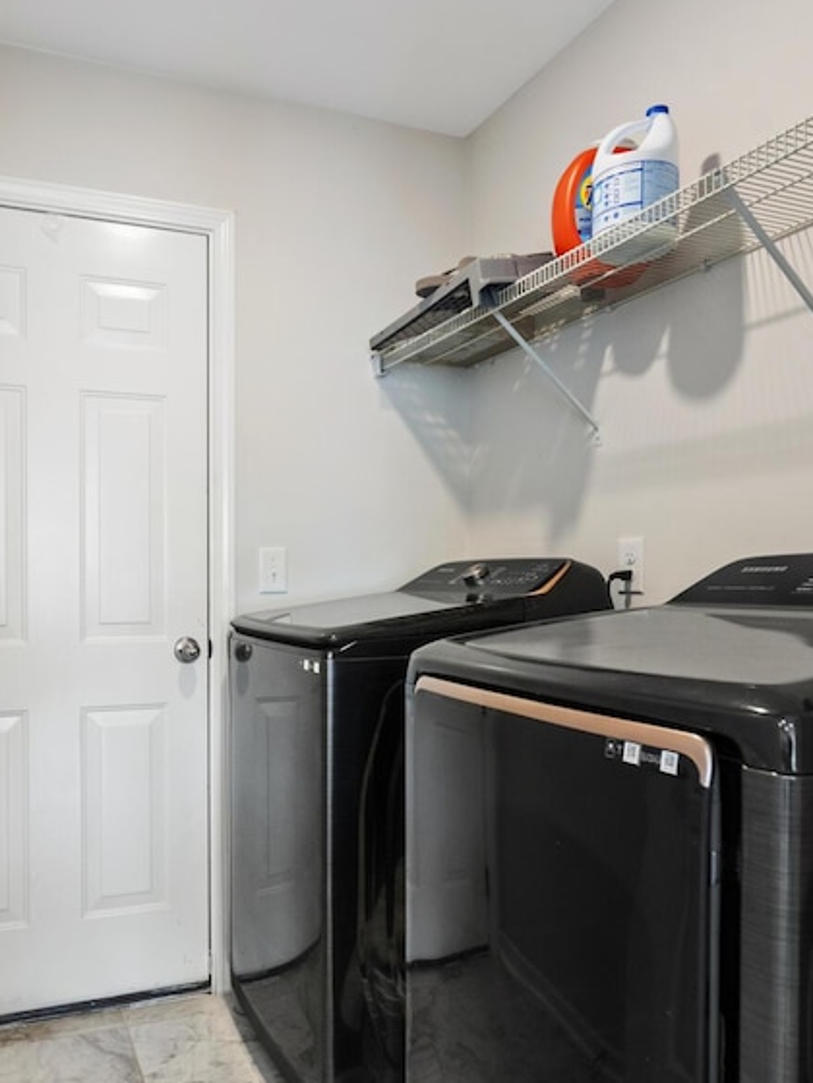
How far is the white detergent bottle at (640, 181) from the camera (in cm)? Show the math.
Edges: (647, 109), (646, 257)
Real span ≈ 26.6 cm
Apparent span = √((647 − 646)² + (257 − 109)²) = 148 px
Focal length ≈ 840 px
Distance = focal length × real span ÷ apparent span = 840 × 26.6 ÷ 148 = 151.0 cm
